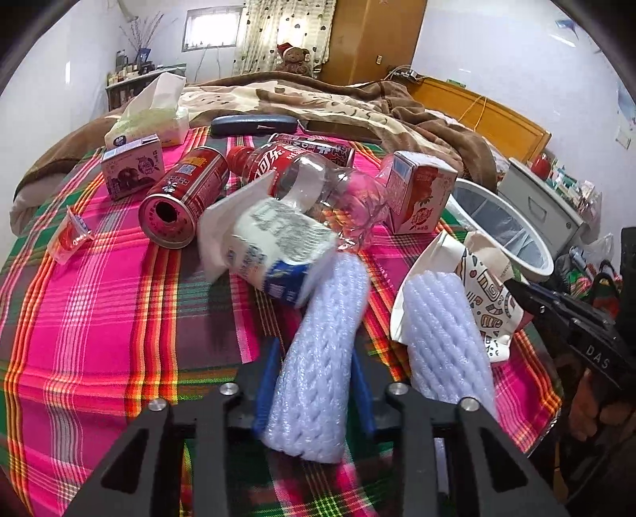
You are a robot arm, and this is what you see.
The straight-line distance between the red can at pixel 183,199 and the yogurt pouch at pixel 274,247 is 8 centimeters.
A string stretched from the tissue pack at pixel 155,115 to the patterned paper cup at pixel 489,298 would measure 46 centimeters.
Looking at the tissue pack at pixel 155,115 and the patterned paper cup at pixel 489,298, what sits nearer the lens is the patterned paper cup.
